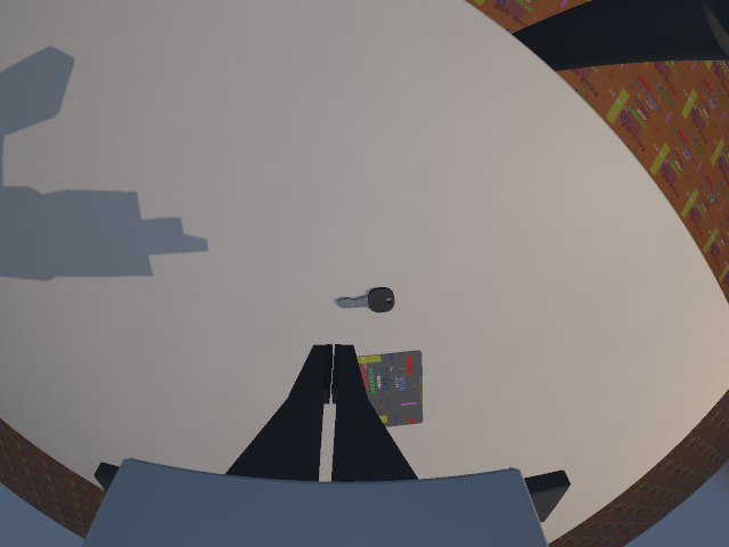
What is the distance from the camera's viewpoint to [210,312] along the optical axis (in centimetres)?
25.8

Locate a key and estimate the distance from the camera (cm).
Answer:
(370, 300), 25.2 cm

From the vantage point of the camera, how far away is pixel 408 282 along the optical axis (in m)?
0.250

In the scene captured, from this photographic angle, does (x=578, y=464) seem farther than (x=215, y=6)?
Yes

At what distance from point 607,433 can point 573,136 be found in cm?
35.6

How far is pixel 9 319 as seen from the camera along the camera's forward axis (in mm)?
263

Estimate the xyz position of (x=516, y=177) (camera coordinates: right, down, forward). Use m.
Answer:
(0.101, -0.064, 0.219)

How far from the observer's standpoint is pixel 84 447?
34.9 cm

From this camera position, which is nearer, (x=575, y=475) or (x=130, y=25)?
(x=130, y=25)

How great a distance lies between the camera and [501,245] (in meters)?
0.239

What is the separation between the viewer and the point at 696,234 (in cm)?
99.6

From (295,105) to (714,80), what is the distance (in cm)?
156.0

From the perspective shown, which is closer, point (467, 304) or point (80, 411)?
point (467, 304)

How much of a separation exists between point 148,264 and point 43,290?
0.469ft

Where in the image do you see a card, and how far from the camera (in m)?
(394, 385), 0.289 m

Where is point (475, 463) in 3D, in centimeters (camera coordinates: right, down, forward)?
(12.1, 20.7, 34.4)

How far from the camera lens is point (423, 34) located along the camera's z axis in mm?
182

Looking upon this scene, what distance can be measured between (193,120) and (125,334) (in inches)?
7.64

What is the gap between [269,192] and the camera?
22.1cm
